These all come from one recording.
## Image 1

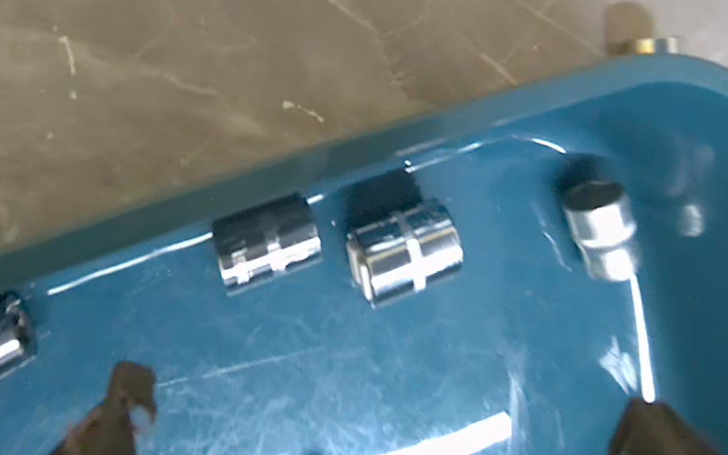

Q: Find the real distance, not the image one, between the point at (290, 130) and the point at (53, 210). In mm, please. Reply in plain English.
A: The real-world distance between the point at (290, 130) and the point at (53, 210) is approximately 61 mm.
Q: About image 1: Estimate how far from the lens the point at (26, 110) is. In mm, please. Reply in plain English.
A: The estimated depth of the point at (26, 110) from the camera is 152 mm.
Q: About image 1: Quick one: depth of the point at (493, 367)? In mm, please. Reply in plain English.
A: The image puts the point at (493, 367) at a depth of 194 mm.
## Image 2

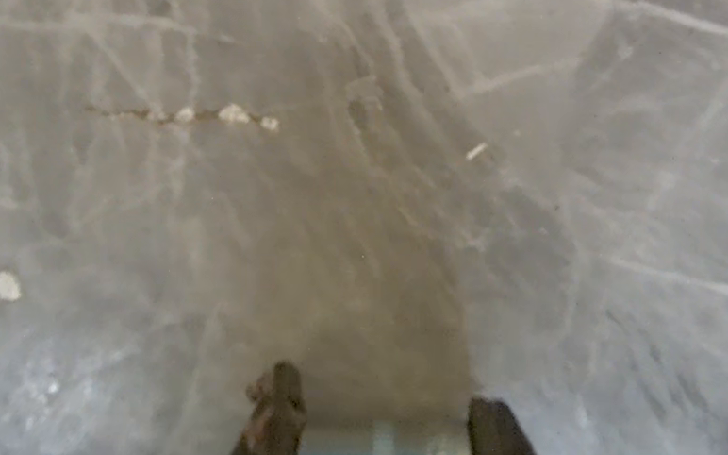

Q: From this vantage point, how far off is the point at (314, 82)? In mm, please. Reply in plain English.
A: Measured from the camera, the point at (314, 82) is 95 mm away.
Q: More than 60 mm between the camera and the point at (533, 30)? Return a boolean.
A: True
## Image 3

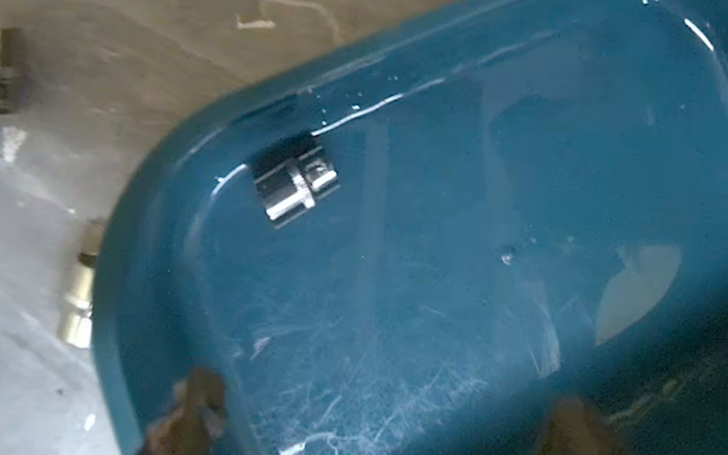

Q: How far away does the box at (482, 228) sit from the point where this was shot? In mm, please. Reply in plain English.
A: The depth at the box at (482, 228) is 231 mm.
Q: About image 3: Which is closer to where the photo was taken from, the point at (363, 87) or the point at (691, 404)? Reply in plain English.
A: Of the point at (363, 87) and the point at (691, 404), nearest the camera position is the point at (363, 87).
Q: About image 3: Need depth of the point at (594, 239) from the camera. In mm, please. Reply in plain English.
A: The distance between the lens and the point at (594, 239) is 240 mm.
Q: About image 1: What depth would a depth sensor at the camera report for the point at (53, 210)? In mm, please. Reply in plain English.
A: The point at (53, 210) lies at roughly 157 mm from the camera.
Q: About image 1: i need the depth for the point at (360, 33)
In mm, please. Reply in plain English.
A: From where the picture was taken, the point at (360, 33) is about 170 mm away.
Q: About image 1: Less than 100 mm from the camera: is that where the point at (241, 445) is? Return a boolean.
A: False
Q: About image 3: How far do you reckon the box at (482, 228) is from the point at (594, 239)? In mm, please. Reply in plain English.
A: The Euclidean distance from the box at (482, 228) to the point at (594, 239) measures 44 mm.
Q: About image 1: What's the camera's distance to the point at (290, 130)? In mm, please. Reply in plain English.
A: Measured from the camera, the point at (290, 130) is 169 mm away.
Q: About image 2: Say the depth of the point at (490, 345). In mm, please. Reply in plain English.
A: In camera coordinates, the point at (490, 345) has a depth of 108 mm.
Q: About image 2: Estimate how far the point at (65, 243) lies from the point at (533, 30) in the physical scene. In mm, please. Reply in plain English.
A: The real-world distance between the point at (533, 30) and the point at (65, 243) is approximately 78 mm.
